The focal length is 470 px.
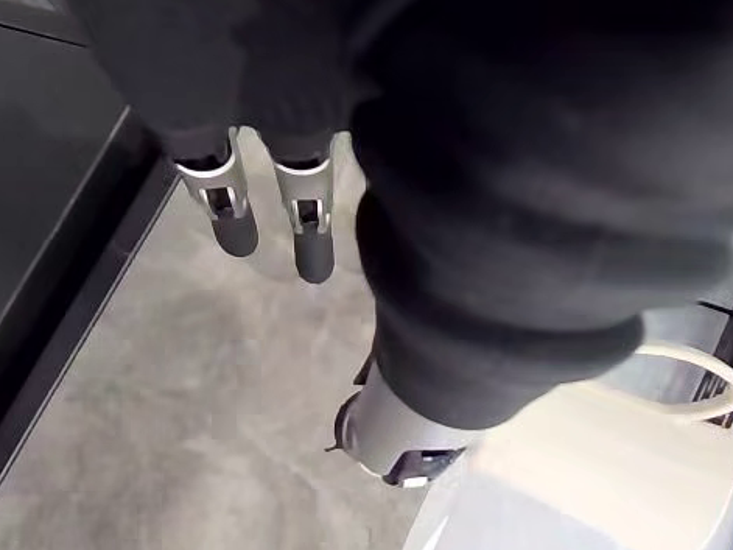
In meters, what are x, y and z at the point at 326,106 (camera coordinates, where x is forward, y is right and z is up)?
(0.089, -0.007, 0.030)

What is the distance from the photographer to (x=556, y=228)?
6.2 cm

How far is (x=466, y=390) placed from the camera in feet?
0.273

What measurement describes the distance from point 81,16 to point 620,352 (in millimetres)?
107

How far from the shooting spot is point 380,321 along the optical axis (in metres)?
0.084

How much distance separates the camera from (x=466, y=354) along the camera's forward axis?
77 mm

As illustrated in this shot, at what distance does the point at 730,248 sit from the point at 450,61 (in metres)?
0.047

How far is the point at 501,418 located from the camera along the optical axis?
0.298 ft

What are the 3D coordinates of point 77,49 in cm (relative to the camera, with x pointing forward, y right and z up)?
(23.1, -13.4, 10.3)

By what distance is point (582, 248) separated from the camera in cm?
6.3

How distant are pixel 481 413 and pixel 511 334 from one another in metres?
0.023

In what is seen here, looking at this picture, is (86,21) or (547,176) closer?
(547,176)

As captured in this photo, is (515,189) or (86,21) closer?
(515,189)

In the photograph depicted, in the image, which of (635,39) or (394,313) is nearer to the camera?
(635,39)

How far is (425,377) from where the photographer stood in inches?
3.32

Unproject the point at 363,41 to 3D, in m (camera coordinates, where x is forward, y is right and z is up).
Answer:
(0.071, 0.000, 0.033)

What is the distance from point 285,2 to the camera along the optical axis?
75 mm

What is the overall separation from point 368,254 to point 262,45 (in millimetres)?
38

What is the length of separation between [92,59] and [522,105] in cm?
23.5

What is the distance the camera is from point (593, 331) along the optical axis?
0.073 meters
